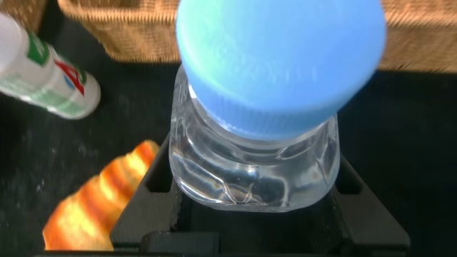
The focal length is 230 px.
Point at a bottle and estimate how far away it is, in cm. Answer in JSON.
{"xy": [41, 79], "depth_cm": 17.8}
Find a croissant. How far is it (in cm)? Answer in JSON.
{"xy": [84, 216], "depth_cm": 17.1}
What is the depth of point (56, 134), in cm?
23.9
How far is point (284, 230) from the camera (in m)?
0.190
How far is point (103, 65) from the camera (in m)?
0.254
